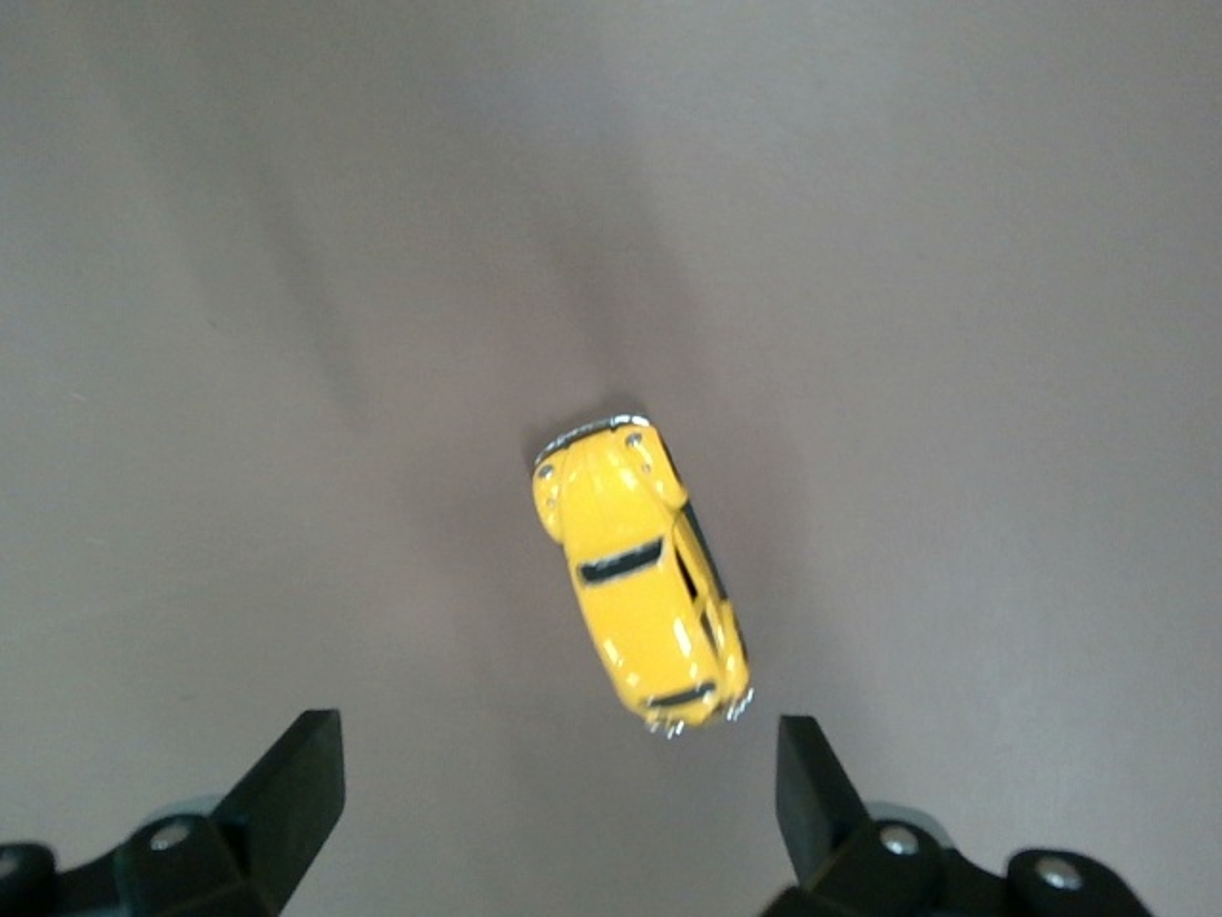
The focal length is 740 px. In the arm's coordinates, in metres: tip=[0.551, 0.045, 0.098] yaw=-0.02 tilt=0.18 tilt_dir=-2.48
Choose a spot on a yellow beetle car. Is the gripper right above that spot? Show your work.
Yellow beetle car: at (613, 505)
Spot straight below the gripper: (607, 608)
Error right in the picture ≈ 0.001 m
Error up in the picture ≈ 0.031 m
Picture right, in the arm's axes = (cos(yaw), sin(yaw)) = (cos(-0.02), sin(-0.02)) = (1.000, -0.020)
Picture up, in the arm's axes = (-sin(yaw), cos(yaw)) = (0.020, 1.000)
Move = error right × picture right + error up × picture up = 0.001 × (1.000, -0.020) + 0.031 × (0.020, 1.000) = (0.002, 0.031) m
Goal = tip + move = (0.551, 0.045) + (0.002, 0.031) = (0.553, 0.076) m
Distance to move = √(0.002² + 0.031²) = 0.031 m
Lined up (within 0.02 m)? 0.031 ≥ 0.02, so no
